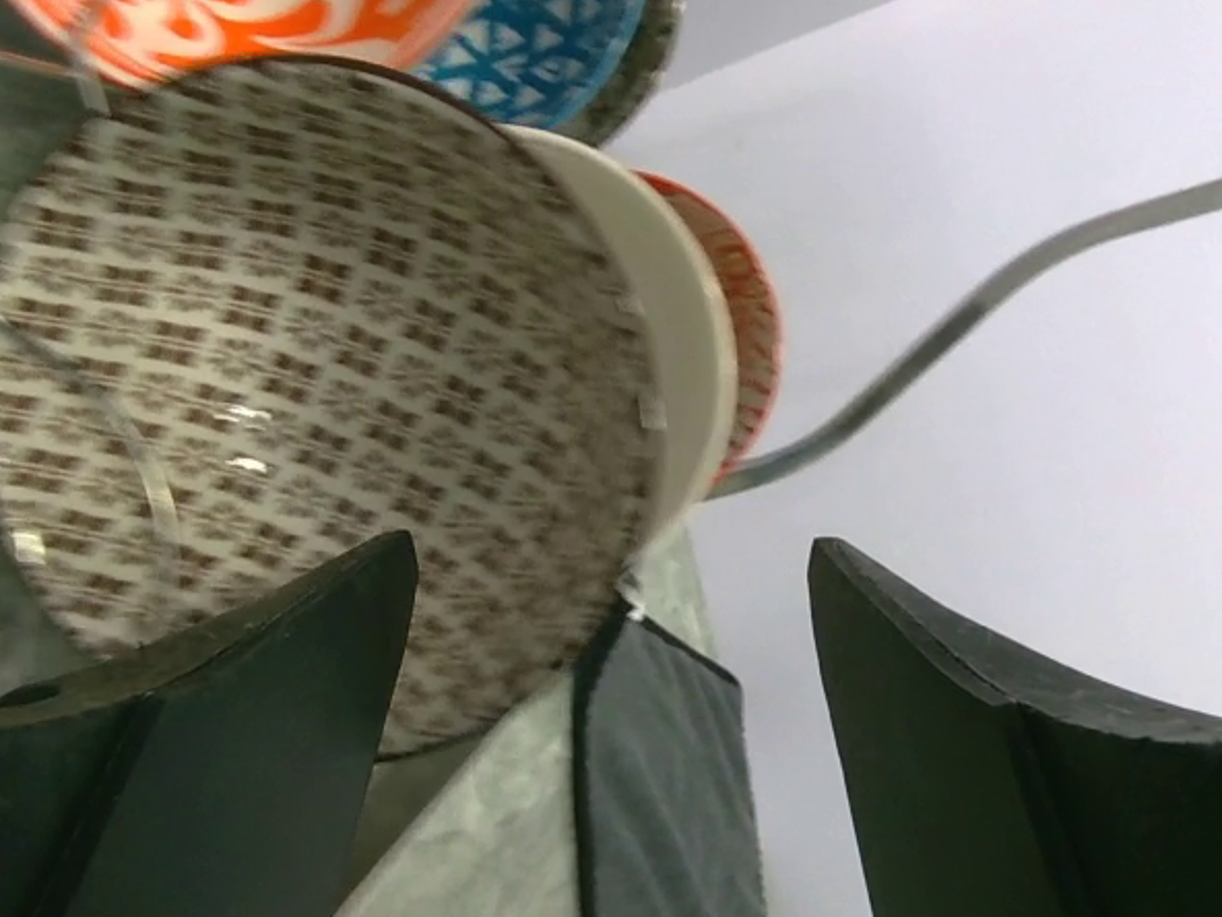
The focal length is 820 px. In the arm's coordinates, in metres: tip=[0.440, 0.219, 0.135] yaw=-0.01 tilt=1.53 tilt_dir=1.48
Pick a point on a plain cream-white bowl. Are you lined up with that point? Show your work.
Plain cream-white bowl: at (673, 358)
Going straight down, the gripper lands at: (150, 661)
Offset right in the picture ≈ 0.016 m
Offset up in the picture ≈ 0.059 m
Picture right, in the arm's axes = (cos(yaw), sin(yaw)) = (cos(-0.01), sin(-0.01)) = (1.000, -0.010)
Picture up, in the arm's axes = (-sin(yaw), cos(yaw)) = (0.010, 1.000)
Move = offset right × picture right + offset up × picture up = 0.016 × (1.000, -0.010) + 0.059 × (0.010, 1.000) = (0.017, 0.059) m
New position = tip + move = (0.440, 0.219) + (0.017, 0.059) = (0.457, 0.278) m
Length of the move = √(0.017² + 0.059²) = 0.061 m
Lined up (within 0.02 m)? 0.061 ≥ 0.02, so no
